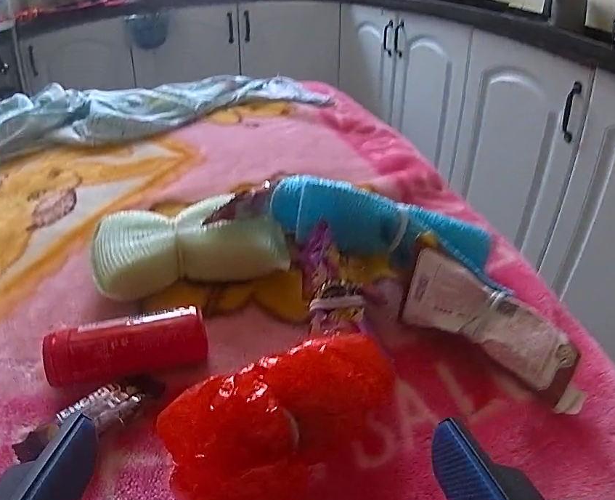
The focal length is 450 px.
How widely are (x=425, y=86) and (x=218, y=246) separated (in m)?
1.161

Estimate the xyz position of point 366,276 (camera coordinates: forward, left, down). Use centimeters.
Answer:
(27.8, -3.7, 1.6)

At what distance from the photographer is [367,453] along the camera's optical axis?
0.196 metres

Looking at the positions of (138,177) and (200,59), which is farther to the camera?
(200,59)

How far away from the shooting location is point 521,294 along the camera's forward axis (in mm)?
292

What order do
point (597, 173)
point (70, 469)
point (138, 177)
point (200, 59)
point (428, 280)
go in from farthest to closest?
point (200, 59), point (597, 173), point (138, 177), point (428, 280), point (70, 469)

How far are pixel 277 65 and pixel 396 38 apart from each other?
54.4 centimetres

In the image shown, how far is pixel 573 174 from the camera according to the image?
2.560 feet

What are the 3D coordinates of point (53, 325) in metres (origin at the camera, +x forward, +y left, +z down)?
(0.254, 0.166, 0.046)

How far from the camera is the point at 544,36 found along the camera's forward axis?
2.455ft

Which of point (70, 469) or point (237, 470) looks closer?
point (70, 469)

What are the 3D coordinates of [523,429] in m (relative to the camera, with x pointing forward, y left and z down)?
(0.202, -0.117, 0.090)

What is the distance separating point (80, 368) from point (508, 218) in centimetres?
101.9

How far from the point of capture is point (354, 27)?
157.5cm

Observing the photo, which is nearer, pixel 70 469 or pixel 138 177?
pixel 70 469

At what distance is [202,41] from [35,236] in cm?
144.4

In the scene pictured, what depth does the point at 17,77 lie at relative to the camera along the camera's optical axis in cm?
132.4

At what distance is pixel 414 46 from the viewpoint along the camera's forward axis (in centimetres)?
124.9

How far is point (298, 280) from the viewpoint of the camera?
301 mm

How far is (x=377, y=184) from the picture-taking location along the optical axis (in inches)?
16.19

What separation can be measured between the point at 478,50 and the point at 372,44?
0.590 meters

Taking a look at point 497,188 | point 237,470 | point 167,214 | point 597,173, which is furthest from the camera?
point 497,188

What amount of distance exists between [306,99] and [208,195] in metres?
0.338
